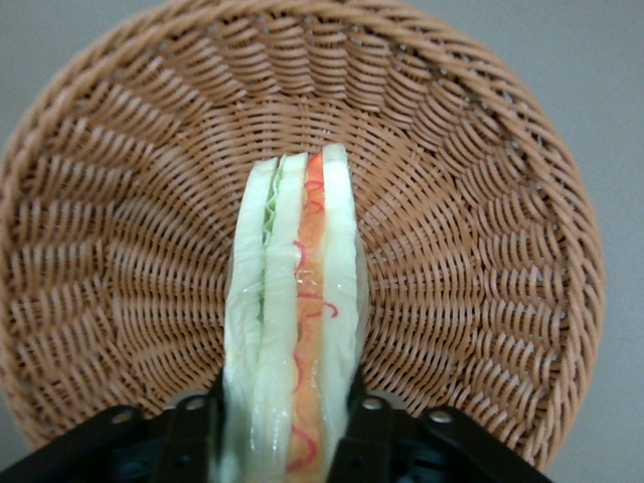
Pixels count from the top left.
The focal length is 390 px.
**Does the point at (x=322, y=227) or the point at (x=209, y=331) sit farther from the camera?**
The point at (x=209, y=331).

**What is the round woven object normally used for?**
Holding or carrying things

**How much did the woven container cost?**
The photo can't show what it cost, so I can't tell.

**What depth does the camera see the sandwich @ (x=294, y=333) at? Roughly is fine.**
Approximately 14 cm.

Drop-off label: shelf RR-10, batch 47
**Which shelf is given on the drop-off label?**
The label gives shelf RR-10.

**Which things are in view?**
A wicker basket, a wrapped sandwich, black gripper fingers and a grey surface

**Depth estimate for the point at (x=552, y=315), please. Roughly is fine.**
Approximately 18 cm.

